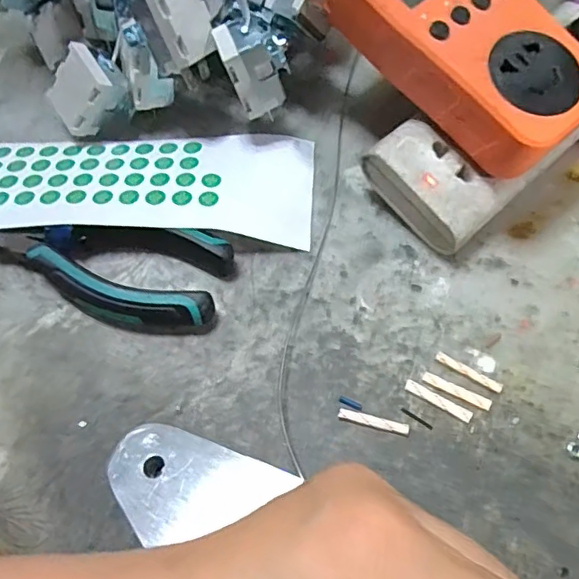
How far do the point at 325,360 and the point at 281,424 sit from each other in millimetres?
35

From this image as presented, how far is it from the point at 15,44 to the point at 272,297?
240 millimetres

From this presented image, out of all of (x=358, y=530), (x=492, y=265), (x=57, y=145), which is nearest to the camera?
(x=358, y=530)

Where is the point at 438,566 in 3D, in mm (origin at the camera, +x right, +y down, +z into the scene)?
(33, 61, 123)

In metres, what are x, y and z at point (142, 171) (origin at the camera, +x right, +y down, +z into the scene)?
(-0.075, -0.061, 0.286)

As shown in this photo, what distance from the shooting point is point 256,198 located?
282mm

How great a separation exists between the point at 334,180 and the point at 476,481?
0.531ft

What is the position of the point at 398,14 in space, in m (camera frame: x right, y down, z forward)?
(0.046, -0.117, 0.238)

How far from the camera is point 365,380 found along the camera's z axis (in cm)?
24.7

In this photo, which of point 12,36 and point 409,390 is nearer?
point 409,390

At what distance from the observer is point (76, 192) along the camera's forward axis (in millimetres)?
275

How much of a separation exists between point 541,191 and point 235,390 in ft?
0.61

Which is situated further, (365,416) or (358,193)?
(358,193)

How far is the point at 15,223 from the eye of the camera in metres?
0.27

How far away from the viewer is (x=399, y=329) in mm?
258

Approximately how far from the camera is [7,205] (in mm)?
274

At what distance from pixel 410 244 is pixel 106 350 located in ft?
0.51

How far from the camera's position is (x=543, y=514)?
0.22 m

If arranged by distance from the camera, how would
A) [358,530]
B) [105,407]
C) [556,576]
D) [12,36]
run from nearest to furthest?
[358,530], [556,576], [105,407], [12,36]

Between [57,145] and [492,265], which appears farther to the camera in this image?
[57,145]

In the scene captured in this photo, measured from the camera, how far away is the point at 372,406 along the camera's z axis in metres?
0.24

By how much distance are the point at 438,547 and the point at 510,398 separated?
0.13m

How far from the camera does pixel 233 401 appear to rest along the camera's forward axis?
0.24 metres
